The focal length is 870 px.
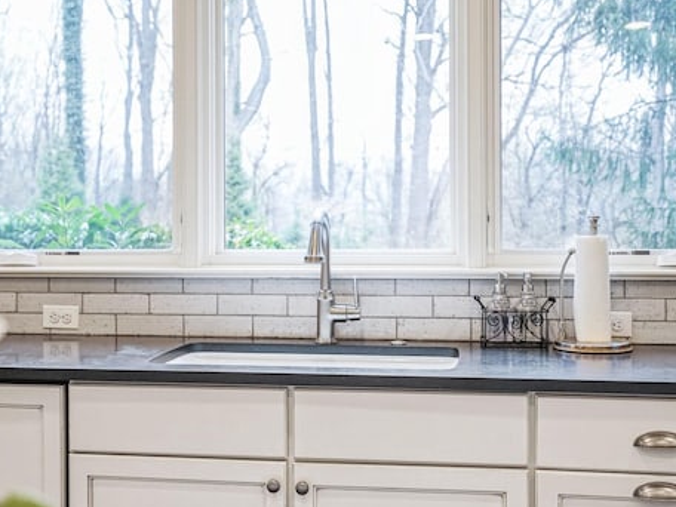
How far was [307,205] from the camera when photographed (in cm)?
281

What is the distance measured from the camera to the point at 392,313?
2683 millimetres

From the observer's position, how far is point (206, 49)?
279 cm

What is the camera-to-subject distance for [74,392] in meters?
2.16

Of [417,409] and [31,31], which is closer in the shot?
[417,409]

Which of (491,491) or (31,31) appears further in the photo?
(31,31)

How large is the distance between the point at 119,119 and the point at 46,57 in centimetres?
33

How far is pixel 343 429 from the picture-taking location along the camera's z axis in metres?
2.08

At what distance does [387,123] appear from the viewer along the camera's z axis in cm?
278

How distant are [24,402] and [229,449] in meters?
0.54

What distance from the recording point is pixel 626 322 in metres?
2.59

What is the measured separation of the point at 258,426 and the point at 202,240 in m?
0.86

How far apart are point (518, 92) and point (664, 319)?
2.67 feet

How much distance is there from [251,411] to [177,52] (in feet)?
4.17

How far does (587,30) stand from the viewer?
2.70 meters

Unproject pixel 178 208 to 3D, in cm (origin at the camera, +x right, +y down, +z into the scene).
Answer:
(-52, -15, 280)

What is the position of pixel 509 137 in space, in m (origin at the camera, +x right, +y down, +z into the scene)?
(0.53, -0.36, 2.71)

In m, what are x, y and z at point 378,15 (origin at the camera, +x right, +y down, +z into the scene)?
(0.13, -0.76, 2.78)

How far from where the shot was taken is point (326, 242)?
257 centimetres

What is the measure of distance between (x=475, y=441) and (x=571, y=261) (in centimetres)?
83
